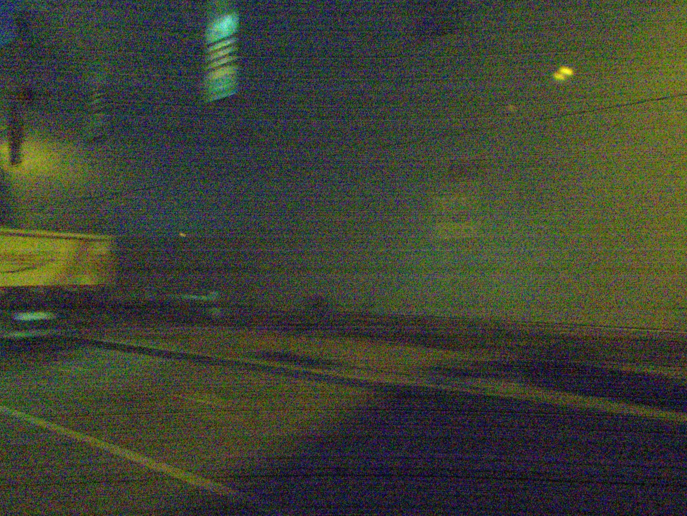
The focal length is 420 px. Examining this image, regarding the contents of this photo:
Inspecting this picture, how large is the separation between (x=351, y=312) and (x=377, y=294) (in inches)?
33.4

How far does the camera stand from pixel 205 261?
13027 mm

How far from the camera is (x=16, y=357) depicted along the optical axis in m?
7.40

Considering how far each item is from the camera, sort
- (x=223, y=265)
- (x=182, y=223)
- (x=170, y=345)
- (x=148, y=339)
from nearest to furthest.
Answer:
1. (x=170, y=345)
2. (x=148, y=339)
3. (x=223, y=265)
4. (x=182, y=223)

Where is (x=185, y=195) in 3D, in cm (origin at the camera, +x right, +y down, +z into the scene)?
(-507, -190, 1356)

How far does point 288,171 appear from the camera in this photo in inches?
447

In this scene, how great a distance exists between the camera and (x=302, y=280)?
11.1 m

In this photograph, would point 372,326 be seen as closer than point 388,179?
Yes

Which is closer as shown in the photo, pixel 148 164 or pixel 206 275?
pixel 206 275

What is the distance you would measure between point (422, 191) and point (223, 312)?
273 inches

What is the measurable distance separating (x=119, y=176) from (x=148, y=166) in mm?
1776

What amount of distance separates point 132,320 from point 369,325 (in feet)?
21.9

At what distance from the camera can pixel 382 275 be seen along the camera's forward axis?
9865mm

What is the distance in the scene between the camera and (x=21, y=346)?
339 inches

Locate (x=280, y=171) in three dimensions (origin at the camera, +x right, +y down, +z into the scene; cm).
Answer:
(-170, -225, 1150)

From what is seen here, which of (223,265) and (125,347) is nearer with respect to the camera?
(125,347)

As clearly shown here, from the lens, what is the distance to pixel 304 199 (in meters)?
11.0

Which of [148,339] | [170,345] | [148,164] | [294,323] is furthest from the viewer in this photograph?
[148,164]

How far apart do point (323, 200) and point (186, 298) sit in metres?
5.95

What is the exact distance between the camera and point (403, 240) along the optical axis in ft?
31.5

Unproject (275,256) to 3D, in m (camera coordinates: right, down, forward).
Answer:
(-1.86, -0.05, 11.58)

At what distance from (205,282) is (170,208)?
2.87m

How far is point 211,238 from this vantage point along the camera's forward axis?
1291 centimetres
